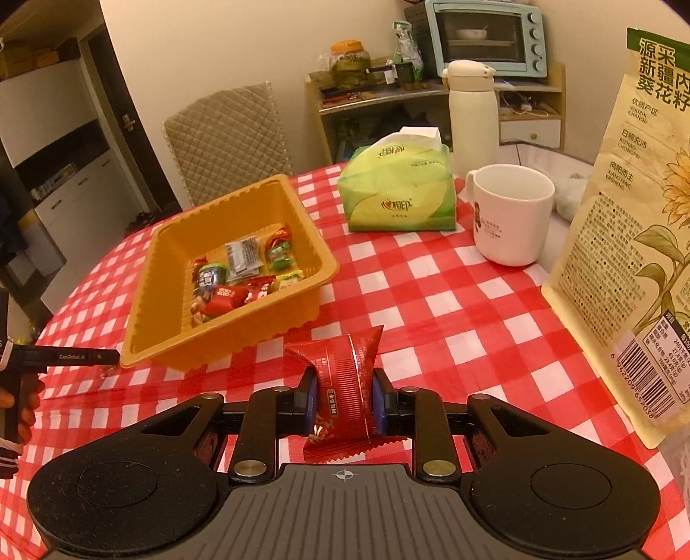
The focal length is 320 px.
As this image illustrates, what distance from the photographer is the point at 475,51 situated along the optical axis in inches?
30.98

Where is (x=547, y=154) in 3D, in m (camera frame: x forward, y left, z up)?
(0.486, -0.391, 0.277)

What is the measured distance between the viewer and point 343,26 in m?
0.920

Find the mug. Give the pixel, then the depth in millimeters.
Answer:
(512, 215), 253 millimeters

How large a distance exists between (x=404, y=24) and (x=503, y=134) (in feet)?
1.762

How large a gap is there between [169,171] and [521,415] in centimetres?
158.2

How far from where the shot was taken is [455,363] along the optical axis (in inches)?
9.54

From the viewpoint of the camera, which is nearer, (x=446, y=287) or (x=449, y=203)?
(x=446, y=287)

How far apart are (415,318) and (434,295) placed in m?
0.034

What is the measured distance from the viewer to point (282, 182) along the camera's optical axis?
0.422m

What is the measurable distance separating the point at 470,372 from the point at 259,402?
194 millimetres

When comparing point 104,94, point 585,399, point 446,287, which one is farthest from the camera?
point 104,94

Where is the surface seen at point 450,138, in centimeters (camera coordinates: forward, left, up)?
(117.6, -43.8, 66.5)

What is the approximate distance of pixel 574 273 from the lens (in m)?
0.225

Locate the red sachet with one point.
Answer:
[342,392]

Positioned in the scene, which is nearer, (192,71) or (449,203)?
(449,203)

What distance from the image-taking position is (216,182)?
110.3 centimetres

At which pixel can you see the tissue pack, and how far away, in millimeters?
(397, 189), 340 millimeters

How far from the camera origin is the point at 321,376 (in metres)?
0.125

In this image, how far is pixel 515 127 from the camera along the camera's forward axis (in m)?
0.890
